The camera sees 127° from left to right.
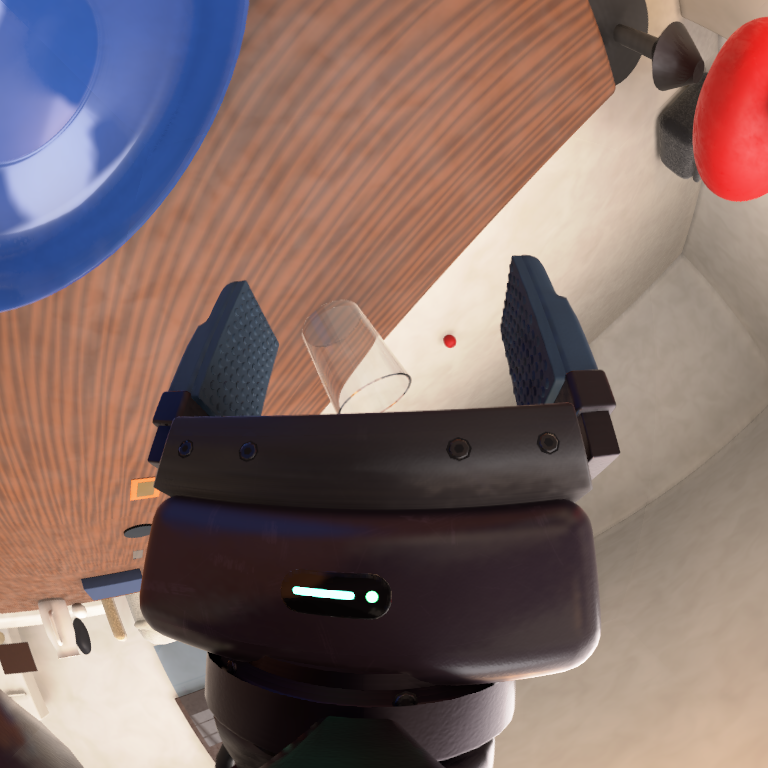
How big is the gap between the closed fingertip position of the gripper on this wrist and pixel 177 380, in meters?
0.077

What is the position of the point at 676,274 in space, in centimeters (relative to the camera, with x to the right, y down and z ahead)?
(535.5, -200.5, 451.7)

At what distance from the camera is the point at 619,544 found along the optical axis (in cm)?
433.8

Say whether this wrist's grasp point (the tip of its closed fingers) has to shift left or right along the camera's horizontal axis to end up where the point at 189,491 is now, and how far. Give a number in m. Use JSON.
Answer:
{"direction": "left", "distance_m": 0.041}

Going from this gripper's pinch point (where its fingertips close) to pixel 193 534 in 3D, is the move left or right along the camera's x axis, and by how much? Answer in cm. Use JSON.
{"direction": "left", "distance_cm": 3.7}

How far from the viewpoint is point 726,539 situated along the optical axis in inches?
82.41

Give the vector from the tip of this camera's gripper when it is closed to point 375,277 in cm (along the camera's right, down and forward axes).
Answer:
(-0.7, -7.4, 20.3)

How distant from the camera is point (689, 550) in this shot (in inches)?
100.93

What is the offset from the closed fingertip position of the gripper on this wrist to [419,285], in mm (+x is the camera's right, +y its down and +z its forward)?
(42, -80, 250)

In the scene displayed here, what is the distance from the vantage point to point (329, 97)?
16.0cm

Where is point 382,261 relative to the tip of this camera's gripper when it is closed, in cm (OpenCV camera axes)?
(0.0, -8.6, 18.9)

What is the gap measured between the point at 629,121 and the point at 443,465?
241.6cm

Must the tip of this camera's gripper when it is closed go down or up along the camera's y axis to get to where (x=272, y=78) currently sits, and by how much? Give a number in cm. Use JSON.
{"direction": "up", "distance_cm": 14.1}

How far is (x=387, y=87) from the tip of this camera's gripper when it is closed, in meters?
0.168

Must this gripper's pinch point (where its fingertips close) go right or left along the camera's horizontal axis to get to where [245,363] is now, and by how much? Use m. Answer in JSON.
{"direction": "left", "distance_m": 0.048}

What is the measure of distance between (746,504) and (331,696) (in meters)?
4.878

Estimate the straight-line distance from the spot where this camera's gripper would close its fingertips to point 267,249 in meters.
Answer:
0.159

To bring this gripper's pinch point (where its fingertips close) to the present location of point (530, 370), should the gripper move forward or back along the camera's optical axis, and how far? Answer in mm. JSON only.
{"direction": "back", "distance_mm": 30}

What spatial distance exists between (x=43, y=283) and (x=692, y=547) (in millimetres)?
4898

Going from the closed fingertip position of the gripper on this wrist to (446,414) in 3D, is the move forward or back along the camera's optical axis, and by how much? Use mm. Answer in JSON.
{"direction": "back", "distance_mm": 60}
